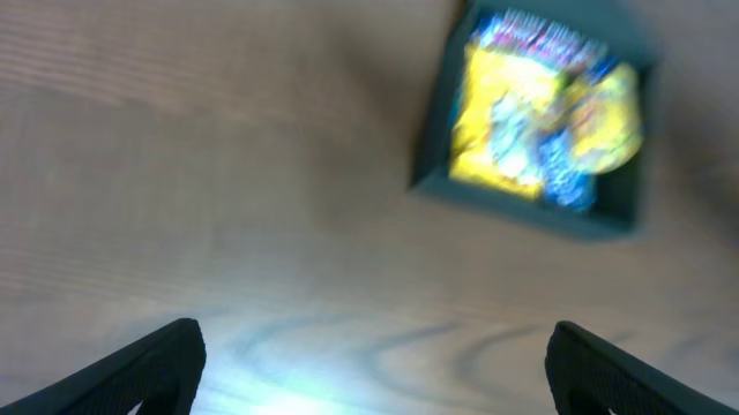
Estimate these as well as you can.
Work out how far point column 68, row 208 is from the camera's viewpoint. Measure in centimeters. 32.7 centimeters
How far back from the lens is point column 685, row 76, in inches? 18.6 inches
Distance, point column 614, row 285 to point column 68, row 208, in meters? 0.545 meters
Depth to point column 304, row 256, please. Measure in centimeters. 35.5 centimeters
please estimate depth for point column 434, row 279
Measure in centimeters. 37.3 centimeters
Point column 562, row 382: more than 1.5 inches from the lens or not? yes
